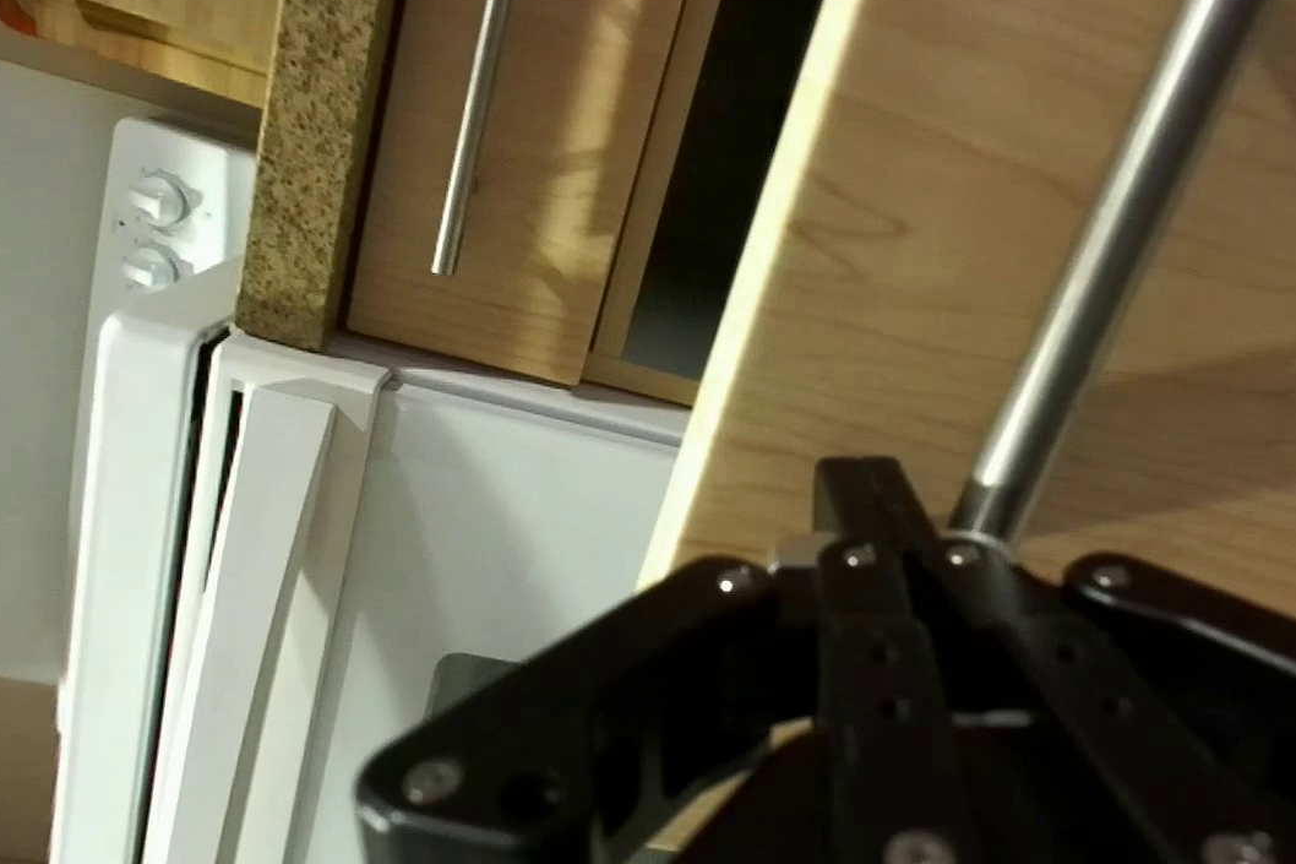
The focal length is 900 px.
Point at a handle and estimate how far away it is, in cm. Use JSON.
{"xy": [1089, 288], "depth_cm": 14.3}
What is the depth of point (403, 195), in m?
0.441
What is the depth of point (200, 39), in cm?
81.9
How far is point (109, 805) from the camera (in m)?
0.478
